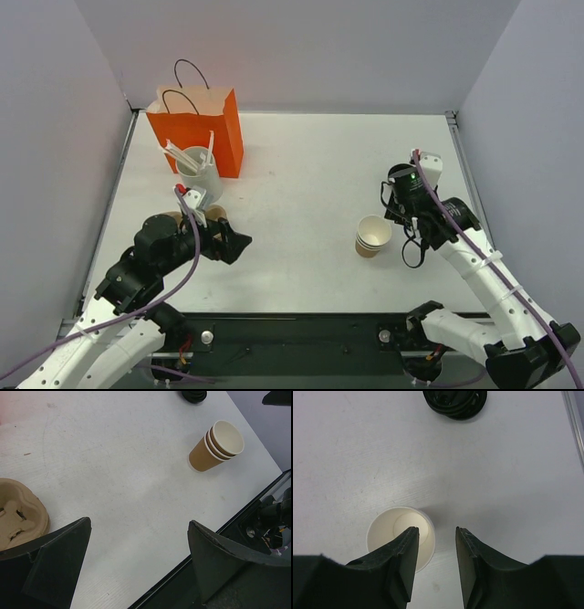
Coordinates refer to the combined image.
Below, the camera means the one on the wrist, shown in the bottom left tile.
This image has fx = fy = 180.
Current distance from fingertips to the tan pulp cup carrier at [18, 511]?
Distance from the fingertips to the tan pulp cup carrier at [18, 511]: 23.0 cm.
